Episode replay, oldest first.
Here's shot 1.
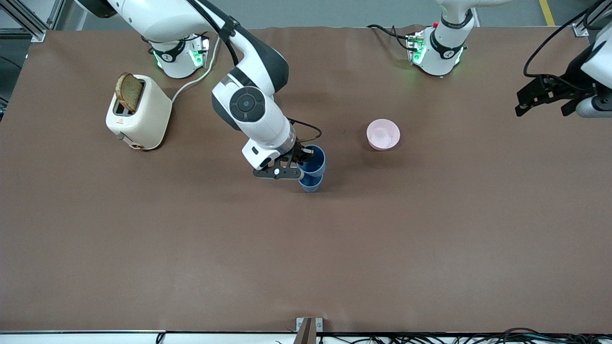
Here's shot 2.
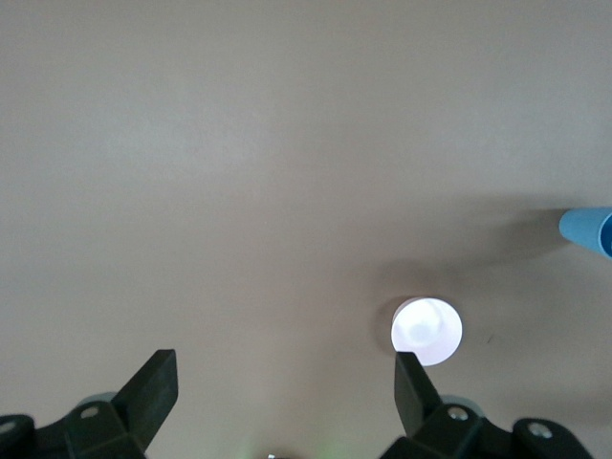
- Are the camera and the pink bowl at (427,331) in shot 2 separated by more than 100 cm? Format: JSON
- {"answer": false}
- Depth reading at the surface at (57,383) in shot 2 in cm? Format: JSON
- {"answer_cm": 67.1}
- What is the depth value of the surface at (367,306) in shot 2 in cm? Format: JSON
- {"answer_cm": 64.6}
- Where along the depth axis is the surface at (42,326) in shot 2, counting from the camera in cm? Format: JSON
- {"answer_cm": 65.4}
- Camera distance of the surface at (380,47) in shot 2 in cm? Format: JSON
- {"answer_cm": 58.1}
